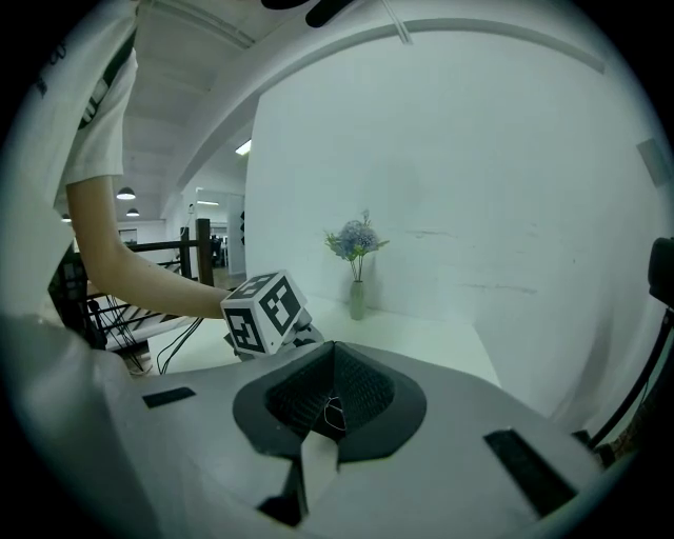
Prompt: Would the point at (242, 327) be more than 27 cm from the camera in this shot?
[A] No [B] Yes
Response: [A] No

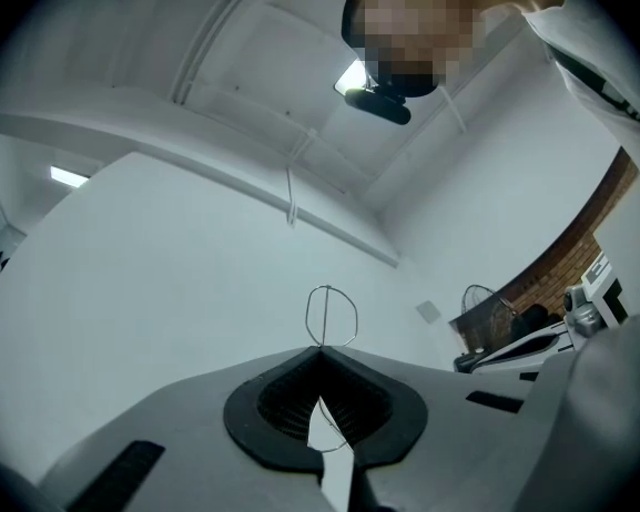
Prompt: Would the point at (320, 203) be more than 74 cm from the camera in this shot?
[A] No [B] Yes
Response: [B] Yes

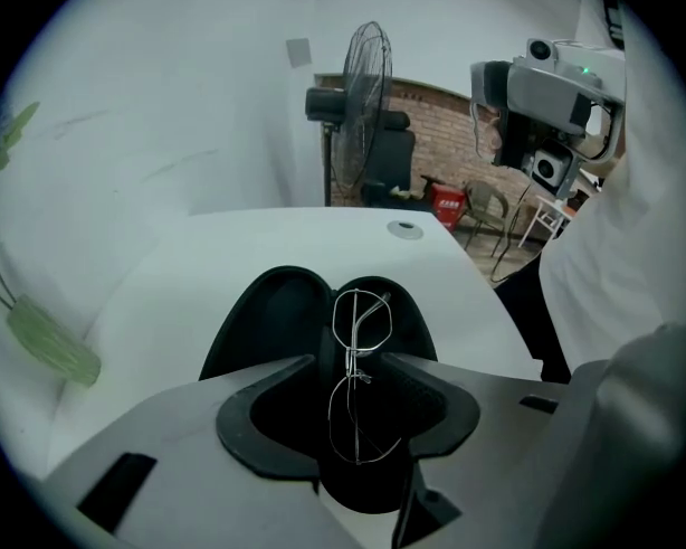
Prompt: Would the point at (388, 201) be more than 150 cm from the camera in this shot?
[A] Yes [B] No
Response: [B] No

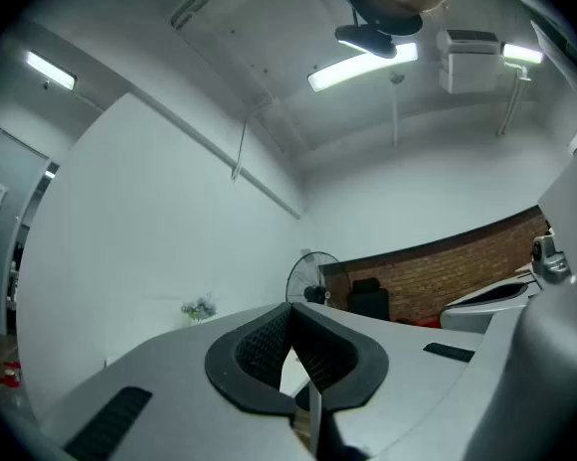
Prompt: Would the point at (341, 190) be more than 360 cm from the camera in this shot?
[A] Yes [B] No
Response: [B] No

